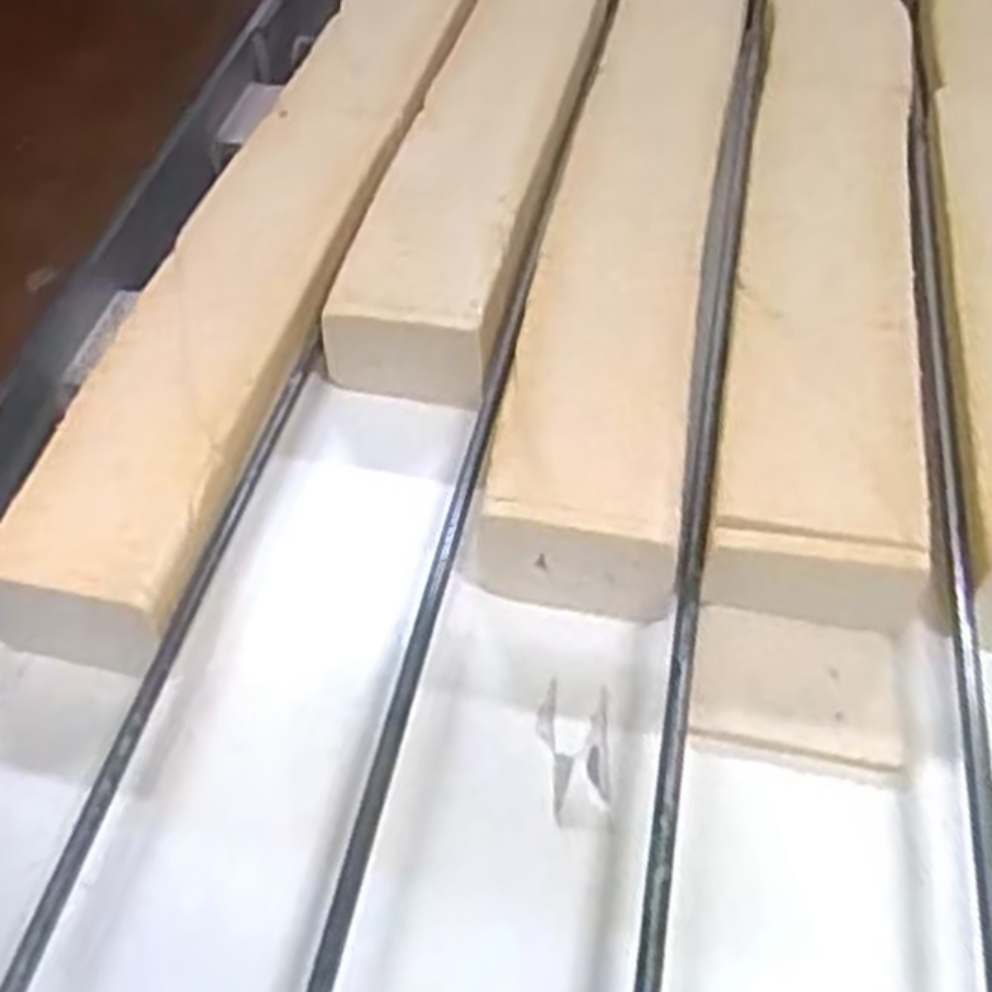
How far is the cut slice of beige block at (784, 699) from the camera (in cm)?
44.3
